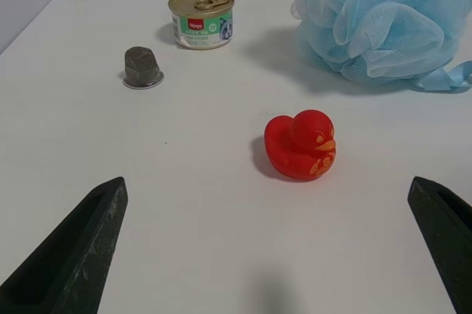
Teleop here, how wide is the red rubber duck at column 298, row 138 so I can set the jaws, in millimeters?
43 mm.
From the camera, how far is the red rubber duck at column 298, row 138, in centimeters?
23.4 cm.
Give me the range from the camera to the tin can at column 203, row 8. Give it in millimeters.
378 mm.
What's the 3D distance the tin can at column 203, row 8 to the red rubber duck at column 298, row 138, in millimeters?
218 mm.
